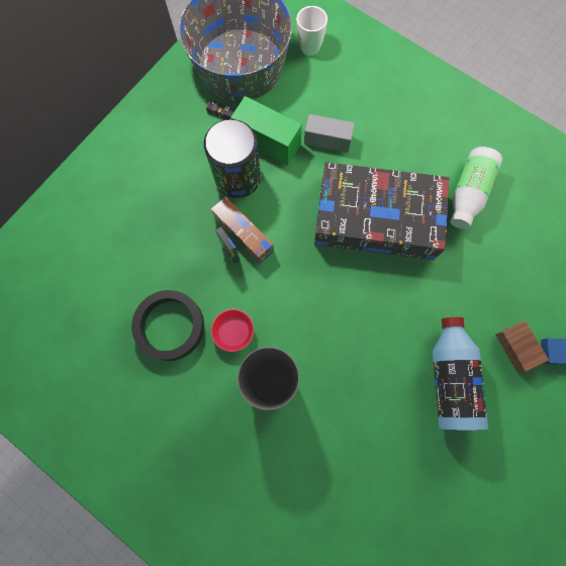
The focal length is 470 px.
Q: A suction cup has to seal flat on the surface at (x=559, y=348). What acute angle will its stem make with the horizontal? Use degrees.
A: 90°
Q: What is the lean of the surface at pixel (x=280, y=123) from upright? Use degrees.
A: 90°
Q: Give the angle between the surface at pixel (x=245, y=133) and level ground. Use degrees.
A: 1°
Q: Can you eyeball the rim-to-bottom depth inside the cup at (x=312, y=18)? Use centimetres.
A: 6 cm
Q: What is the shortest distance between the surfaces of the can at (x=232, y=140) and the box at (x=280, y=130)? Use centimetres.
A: 2 cm
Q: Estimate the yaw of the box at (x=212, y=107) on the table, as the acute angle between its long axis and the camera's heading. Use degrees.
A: 65°
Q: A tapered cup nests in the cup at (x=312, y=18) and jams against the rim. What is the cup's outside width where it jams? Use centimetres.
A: 4 cm
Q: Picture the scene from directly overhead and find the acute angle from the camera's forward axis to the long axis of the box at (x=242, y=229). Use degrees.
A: 42°
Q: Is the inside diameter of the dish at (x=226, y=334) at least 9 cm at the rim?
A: no
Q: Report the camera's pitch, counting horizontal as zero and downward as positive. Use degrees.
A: 76°
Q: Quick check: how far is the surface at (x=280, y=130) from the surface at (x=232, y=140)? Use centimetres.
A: 9 cm
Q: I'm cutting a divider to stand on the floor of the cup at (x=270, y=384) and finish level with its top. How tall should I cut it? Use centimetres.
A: 10 cm
